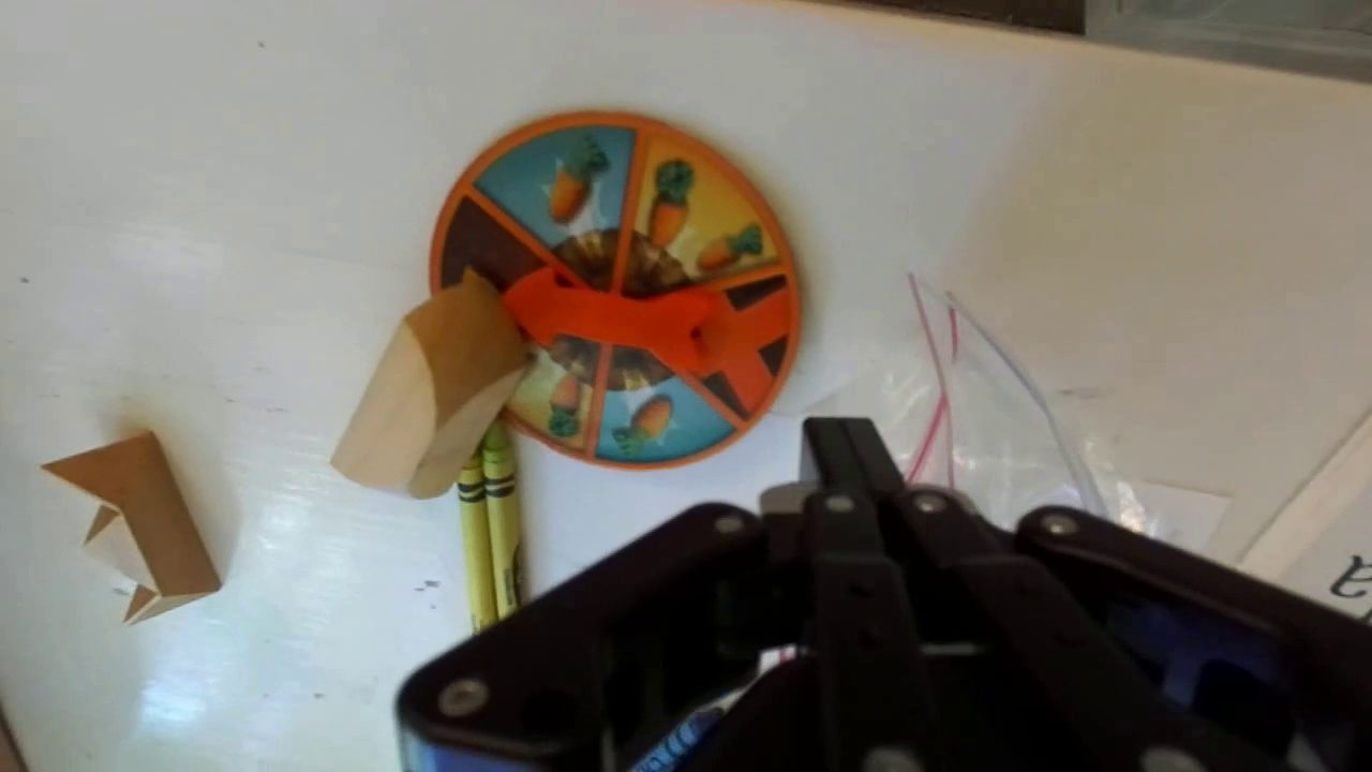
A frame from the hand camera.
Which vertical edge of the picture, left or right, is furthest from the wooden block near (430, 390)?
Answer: Right.
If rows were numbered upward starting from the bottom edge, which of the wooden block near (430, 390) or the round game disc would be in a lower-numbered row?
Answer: The wooden block.
